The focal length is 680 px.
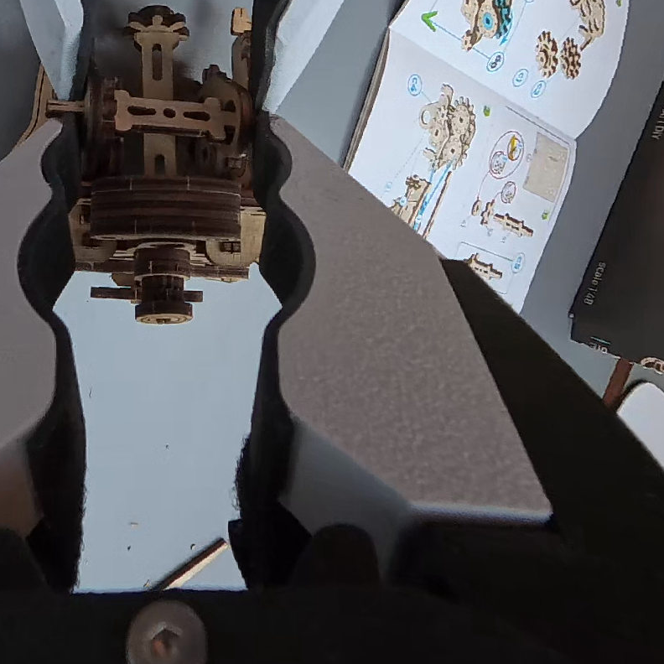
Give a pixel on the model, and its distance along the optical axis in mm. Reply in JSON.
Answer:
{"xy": [162, 155], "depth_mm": 140}

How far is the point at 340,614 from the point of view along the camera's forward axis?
6.0 centimetres

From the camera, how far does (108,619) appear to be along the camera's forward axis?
0.06m

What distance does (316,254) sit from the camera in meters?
0.10

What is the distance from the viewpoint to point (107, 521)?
0.746ft

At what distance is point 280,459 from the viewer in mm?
78

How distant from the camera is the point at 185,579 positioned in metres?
0.26

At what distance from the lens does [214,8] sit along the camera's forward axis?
7.38 inches
